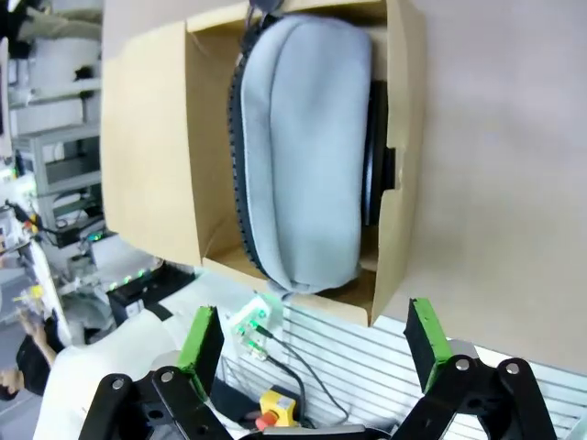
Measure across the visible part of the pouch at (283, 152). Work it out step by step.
Physical span ~ 9.0 cm
Endpoints: (233, 149), (363, 157)
Apparent span = sqrt((363 - 233)**2 + (157 - 149)**2) = 130 px
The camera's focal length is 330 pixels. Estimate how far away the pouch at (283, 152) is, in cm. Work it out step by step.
Depth = focal length * physical span / apparent span = 330 * 9.0 / 130 = 22.8 cm
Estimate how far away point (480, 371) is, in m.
0.091
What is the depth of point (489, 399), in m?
0.082
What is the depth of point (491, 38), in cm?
19.6
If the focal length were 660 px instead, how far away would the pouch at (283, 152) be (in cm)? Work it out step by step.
Depth = focal length * physical span / apparent span = 660 * 9.0 / 130 = 45.7 cm
